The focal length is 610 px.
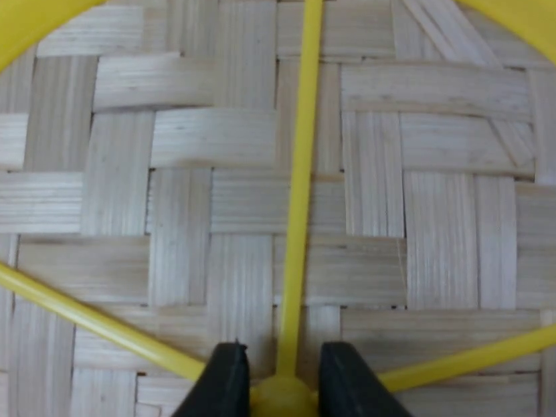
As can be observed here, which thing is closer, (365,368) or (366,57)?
(365,368)

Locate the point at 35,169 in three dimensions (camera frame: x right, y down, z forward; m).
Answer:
(-0.053, -0.008, 0.133)

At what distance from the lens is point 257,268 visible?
12.2 centimetres

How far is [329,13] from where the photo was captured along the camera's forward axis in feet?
0.444

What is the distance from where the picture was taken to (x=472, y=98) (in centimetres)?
13.1

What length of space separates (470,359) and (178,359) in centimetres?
5.9

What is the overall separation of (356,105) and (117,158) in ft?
0.172

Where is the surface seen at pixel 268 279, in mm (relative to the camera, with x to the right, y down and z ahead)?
(-2, 14, 122)

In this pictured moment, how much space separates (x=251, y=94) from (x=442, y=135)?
0.041m

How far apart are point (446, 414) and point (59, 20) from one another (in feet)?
0.399

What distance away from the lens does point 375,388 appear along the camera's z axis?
0.094 metres

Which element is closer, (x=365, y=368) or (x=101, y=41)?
(x=365, y=368)

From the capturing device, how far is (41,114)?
0.444ft

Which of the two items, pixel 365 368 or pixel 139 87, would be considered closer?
pixel 365 368

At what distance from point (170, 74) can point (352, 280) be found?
6.0 centimetres

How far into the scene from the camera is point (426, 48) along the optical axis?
135 mm

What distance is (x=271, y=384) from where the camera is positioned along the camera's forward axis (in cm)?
10.9

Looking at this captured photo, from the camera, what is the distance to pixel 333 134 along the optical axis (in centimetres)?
13.0

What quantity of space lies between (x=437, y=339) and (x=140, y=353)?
0.061 metres

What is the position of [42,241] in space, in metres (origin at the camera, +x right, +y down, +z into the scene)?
(-0.051, 0.007, 0.129)

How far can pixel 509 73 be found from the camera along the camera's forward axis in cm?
13.3
